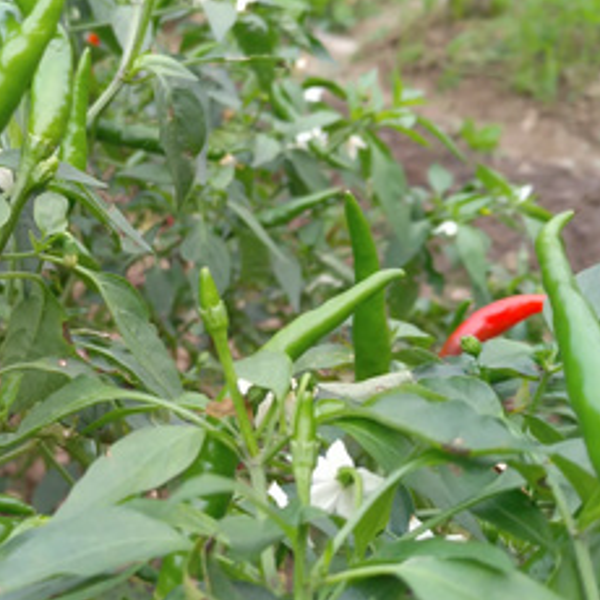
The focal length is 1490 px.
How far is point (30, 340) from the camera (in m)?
0.324
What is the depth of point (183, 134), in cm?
37.3
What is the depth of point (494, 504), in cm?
24.3
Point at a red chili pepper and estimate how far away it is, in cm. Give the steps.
Location: (494, 319)
Opposite edges: (442, 345), (543, 296)
Size in the image = √((543 - 442)² + (345 - 296)²) = 112 px
Real size ≈ 3.0 cm
Distance from the camera = focal length × real size / size in the image = 1490 × 3.0 / 112 = 39.9 cm
